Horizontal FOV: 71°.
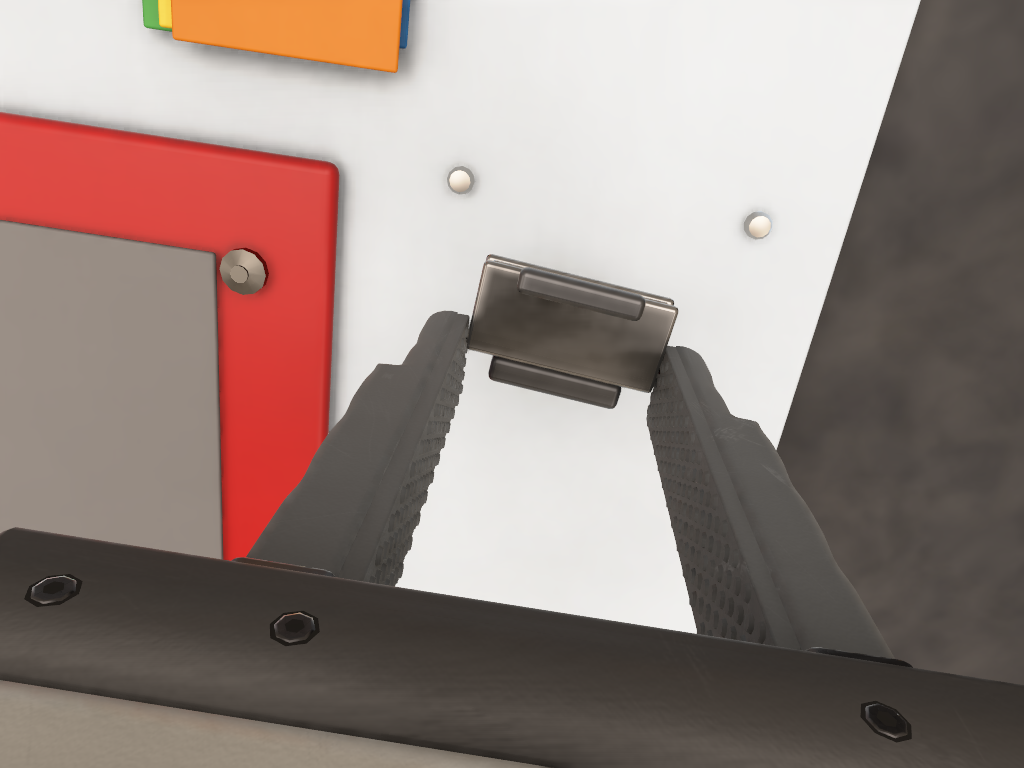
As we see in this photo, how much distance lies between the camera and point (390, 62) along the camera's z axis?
0.219 metres

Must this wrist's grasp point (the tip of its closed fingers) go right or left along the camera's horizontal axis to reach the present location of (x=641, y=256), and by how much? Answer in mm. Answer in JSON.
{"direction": "right", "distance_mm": 31}

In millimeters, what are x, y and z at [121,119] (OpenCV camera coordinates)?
(-131, -88, 240)

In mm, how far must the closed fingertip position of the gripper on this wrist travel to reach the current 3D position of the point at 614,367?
17

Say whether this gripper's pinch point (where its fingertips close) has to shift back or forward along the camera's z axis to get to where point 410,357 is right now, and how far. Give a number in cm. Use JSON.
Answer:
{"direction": "back", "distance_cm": 4.0}

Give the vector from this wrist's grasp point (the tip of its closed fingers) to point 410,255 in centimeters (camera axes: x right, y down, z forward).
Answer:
(-4.9, -4.0, 4.4)

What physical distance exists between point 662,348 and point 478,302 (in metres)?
0.052

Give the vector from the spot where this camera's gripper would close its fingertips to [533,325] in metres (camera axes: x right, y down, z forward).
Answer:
(-0.008, -0.011, -0.012)

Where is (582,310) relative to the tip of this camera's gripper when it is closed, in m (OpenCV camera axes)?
(0.005, -0.015, -0.014)

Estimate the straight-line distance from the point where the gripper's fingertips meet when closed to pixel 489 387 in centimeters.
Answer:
6.6

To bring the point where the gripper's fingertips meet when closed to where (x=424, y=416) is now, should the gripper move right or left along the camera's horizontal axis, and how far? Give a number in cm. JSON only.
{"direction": "left", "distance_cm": 3.1}

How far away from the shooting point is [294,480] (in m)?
0.281

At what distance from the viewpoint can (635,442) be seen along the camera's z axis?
274mm

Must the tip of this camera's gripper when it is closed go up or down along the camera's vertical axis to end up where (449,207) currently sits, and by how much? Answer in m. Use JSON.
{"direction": "up", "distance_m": 0.055}

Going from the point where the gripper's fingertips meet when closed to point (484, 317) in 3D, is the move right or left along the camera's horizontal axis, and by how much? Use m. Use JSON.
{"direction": "left", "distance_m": 0.021}

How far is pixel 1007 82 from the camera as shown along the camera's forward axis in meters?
0.225

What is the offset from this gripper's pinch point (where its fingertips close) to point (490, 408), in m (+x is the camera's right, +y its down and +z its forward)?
(-0.022, 0.014, 0.065)

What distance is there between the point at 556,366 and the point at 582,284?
0.026 meters

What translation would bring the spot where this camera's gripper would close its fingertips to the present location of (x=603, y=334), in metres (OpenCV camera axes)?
(0.011, -0.009, -0.012)

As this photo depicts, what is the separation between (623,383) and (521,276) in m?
0.042
